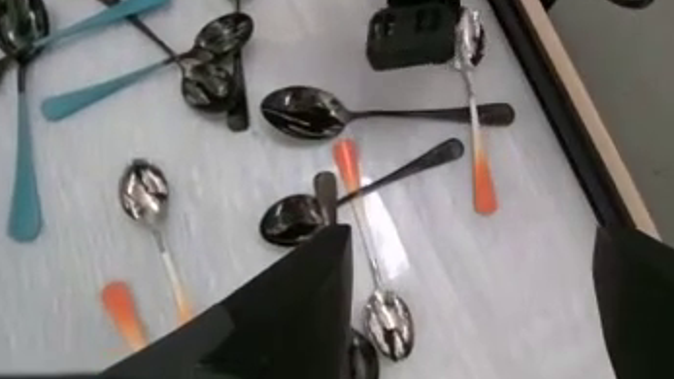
the silver spoon located at (x=140, y=187) depth (from camera) (m): 0.467
the silver spoon located at (x=140, y=187) left/right from fingers (m; count right as positive): -0.206
the dark metal spoon located at (x=305, y=111) left or right of hand: left
the dark metal spoon located at (x=305, y=111) distance along gripper axis (m): 0.371
